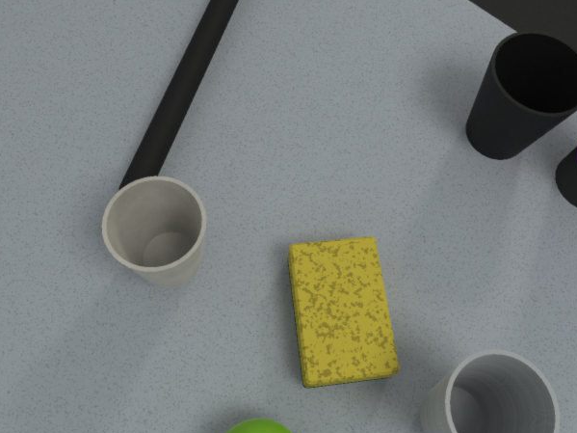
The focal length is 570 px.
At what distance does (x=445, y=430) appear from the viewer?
0.357 meters

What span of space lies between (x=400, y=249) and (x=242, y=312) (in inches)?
5.74

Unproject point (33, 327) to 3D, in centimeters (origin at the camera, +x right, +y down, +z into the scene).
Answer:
(-19.9, 8.6, 44.8)

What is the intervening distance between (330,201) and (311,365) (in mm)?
152

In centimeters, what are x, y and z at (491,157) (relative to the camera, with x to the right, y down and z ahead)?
(19.1, -5.5, 52.5)

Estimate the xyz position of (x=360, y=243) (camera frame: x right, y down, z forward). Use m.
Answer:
(0.058, 0.022, 0.452)

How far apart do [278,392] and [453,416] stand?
13.6 cm

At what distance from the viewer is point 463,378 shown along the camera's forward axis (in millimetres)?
420

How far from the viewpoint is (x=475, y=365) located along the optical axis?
38.6 centimetres

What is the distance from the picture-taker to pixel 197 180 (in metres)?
0.502

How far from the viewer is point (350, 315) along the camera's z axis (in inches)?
16.91

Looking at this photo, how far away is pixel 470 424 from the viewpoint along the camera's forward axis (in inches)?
17.06

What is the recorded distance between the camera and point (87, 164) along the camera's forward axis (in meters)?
0.502

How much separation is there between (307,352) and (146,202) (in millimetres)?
165

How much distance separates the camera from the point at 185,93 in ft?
1.668

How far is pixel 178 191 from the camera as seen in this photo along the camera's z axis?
418 mm
